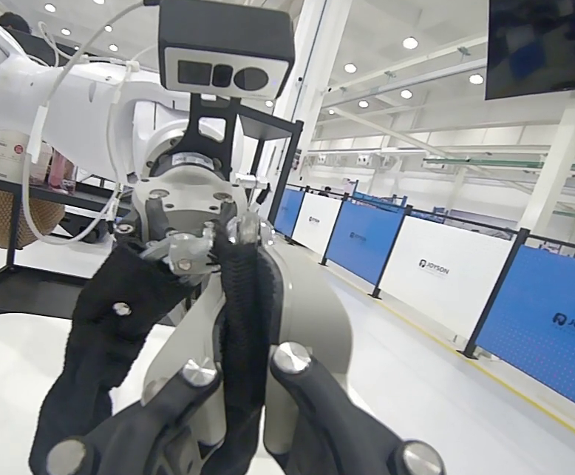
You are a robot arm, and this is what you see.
Where along the depth axis is the surface at (135,312), counting from the camera in cm? Leave out the unit.

12.7

What is the true 3D distance from the surface at (191,348) to the surface at (4,85) in cm? Leave out the unit.

37.4

The surface at (283,137) vs the surface at (4,85), which is nearer the lens?

surface at (4,85)

Depth reading at the surface at (287,367) in cm? Leave out the unit.

8.1

Depth reading at the surface at (191,348) in cm? Leave out the unit.

9.2

Distance from camera: which is greater, the surface at (355,232) or the surface at (567,351)?

surface at (355,232)

Say how far the surface at (135,312) is from the surface at (287,367). (in cm) Leave out the unit.

7.3

